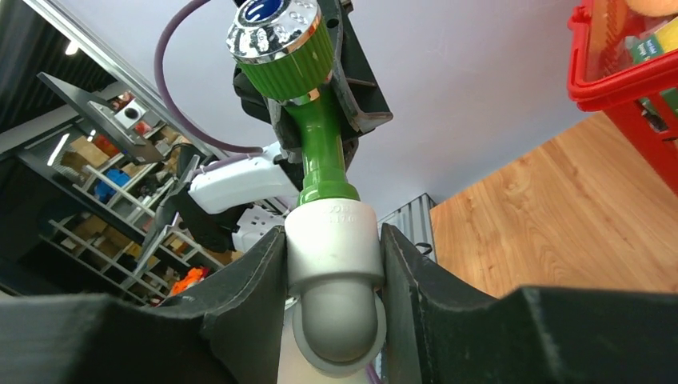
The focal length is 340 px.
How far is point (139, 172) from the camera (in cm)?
393.3
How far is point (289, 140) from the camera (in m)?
0.155
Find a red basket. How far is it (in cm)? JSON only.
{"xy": [608, 90], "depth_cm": 25.6}
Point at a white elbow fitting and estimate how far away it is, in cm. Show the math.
Position in the image: (335, 267)
Endpoints: (289, 290), (382, 284)
Size in pixels = √((382 − 289)² + (290 − 284)²) = 93 px
Actual size ≈ 3.4 cm
Distance = focal length × actual size / size in pixels = 340 × 3.4 / 93 = 12.4 cm
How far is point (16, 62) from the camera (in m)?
2.953
